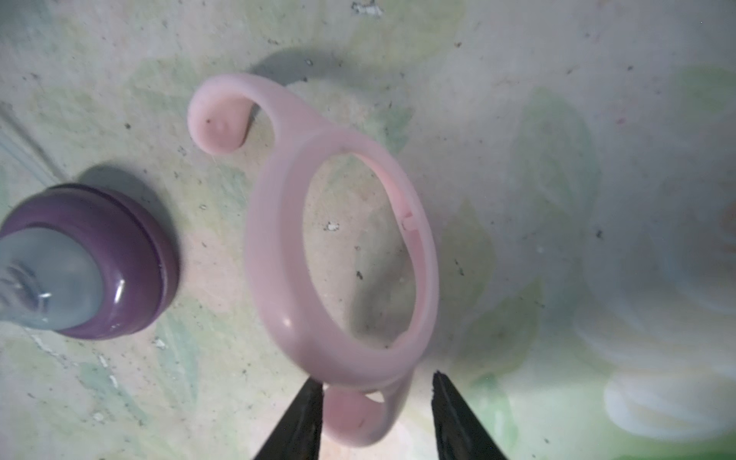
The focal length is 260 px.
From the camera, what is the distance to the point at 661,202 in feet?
0.307

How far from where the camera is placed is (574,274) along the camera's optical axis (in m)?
0.102

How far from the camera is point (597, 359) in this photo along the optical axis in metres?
0.106

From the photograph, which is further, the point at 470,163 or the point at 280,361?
the point at 280,361

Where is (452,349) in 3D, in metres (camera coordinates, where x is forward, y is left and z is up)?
(0.113, -0.036, -0.045)

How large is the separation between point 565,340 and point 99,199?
0.658 ft

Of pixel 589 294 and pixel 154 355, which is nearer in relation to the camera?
pixel 589 294

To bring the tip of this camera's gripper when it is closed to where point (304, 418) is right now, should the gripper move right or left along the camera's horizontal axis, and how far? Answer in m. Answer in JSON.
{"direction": "left", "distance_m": 0.020}

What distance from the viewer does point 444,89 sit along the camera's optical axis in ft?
0.321

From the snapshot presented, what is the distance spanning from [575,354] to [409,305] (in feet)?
0.230

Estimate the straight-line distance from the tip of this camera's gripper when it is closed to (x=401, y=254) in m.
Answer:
0.048

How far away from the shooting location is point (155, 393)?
140 millimetres

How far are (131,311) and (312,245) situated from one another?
83 mm

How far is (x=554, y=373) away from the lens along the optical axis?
0.357 ft

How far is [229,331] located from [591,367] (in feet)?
0.533

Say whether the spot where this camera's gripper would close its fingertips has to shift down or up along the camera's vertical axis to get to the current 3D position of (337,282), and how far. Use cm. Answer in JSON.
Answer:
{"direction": "up", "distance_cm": 3.2}

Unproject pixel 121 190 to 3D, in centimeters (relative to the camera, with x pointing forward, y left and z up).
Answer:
(12.4, 12.0, 2.2)

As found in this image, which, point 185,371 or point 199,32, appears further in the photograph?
point 185,371

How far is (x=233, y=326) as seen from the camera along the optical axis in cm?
12.7

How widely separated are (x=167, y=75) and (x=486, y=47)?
0.431ft

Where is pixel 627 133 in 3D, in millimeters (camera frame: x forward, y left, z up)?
(92, -91, 35)

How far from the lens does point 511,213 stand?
0.332 ft

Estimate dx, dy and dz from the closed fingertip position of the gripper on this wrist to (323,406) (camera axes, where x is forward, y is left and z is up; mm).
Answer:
(4, 19, -9)

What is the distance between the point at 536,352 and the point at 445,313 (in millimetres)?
40

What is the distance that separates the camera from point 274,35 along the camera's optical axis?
0.103 m
